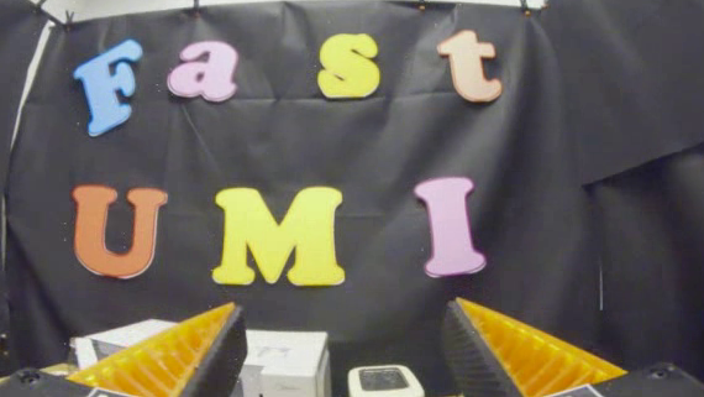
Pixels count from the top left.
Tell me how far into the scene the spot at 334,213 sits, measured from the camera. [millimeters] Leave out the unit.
1103
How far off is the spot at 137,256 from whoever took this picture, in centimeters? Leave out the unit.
101
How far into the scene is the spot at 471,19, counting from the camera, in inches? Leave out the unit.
49
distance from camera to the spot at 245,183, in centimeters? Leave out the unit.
110
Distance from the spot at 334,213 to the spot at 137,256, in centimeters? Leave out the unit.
59
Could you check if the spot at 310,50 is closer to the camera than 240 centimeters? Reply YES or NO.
YES
